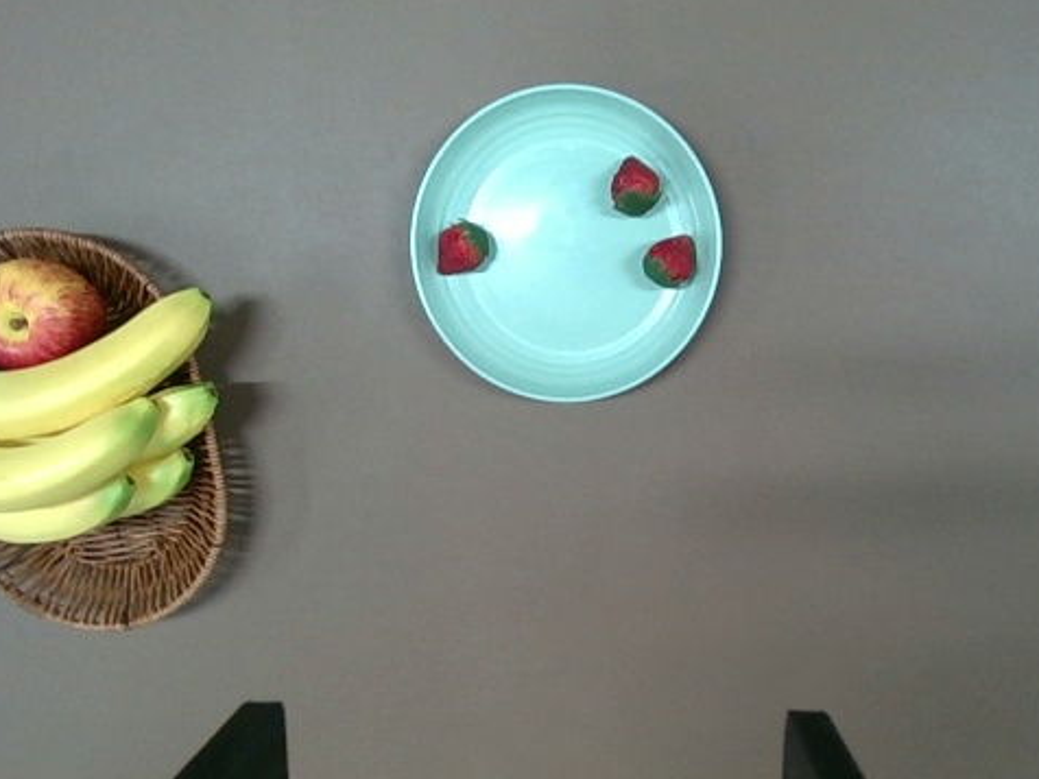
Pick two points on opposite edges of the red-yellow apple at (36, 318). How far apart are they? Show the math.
Actual span: about 6.5 cm
Edge pixels: (17, 259), (50, 359)
Span in the image = sqrt((50 - 17)^2 + (359 - 259)^2) = 105 px
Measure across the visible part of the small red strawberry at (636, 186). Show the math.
Actual span: about 3.4 cm
Edge pixels: (636, 158), (636, 214)
Span in the image = 214 - 158 = 56 px
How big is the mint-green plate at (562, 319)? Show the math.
Actual span: about 19.8 cm
Edge pixels: (566, 86), (566, 400)
Span in the image = 400 - 86 = 314 px
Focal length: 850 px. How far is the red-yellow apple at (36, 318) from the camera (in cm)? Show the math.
Depth = focal length * actual span / span in the image = 850 * 6.5 / 105 = 52.6 cm
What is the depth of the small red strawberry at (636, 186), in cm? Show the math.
Depth = focal length * actual span / span in the image = 850 * 3.4 / 56 = 51.6 cm
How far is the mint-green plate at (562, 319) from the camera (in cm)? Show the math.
Depth = focal length * actual span / span in the image = 850 * 19.8 / 314 = 53.6 cm
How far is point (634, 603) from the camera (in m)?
0.61
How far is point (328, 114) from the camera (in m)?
0.55
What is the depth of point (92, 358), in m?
0.52
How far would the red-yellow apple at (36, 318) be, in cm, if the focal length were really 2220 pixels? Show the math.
Depth = focal length * actual span / span in the image = 2220 * 6.5 / 105 = 137.4 cm
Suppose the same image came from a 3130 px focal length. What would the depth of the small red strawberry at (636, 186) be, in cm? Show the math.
Depth = focal length * actual span / span in the image = 3130 * 3.4 / 56 = 190.0 cm
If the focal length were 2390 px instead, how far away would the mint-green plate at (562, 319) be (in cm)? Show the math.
Depth = focal length * actual span / span in the image = 2390 * 19.8 / 314 = 150.7 cm
